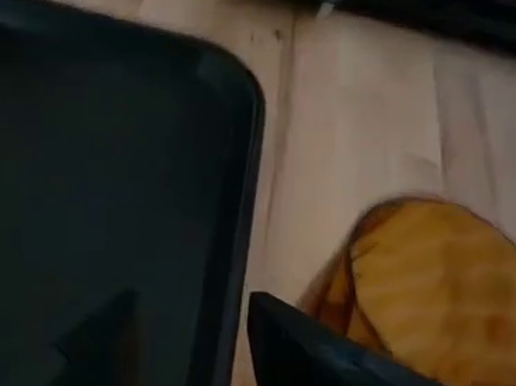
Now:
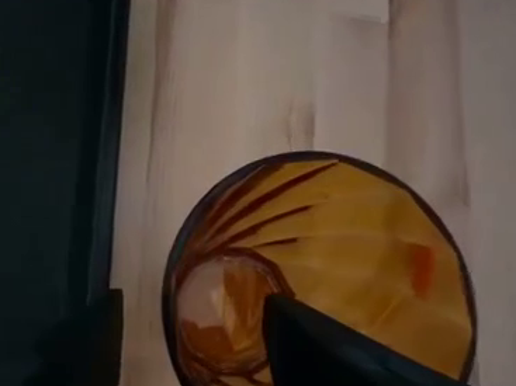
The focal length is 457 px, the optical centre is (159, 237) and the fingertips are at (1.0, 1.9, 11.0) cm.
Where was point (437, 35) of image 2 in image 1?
[479, 181]
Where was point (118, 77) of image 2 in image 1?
[253, 170]
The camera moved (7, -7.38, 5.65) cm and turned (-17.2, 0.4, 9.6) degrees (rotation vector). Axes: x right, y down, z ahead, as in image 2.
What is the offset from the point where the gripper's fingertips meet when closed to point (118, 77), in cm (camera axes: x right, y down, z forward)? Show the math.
In image 1: (253, 170)
Lens distortion: small
Without the rotation = (253, 170) rotated by (17.2, -0.4, -9.6) degrees = (233, 3)
Disparity in x = 233 − 118 = 115 px
Pixels from centre = 233 − 159 = 74 px
Depth = (focal length × move right − pixels from centre × move ahead) ÷ disparity = (457 × 7 − 74 × 5.65) ÷ 115 = (3199 − 418.1) ÷ 115 = 2780.9 ÷ 115 = 24.2 cm
Right of the camera = (x − centre x) × depth ÷ focal length = (118 − 159) × 24.2 ÷ 457 = -2.2 cm
Down from the camera = (y − centre y) × depth ÷ focal length = (77 − 237) × 24.2 ÷ 457 = -8.5 cm
From the fingertips = (right, down, depth) − fingertips = (-2.2, -8.5, 24.2) − (1.0, 1.9, 11.0) = (-3.2, -10.4, 13.2) cm
Between the fingers? no
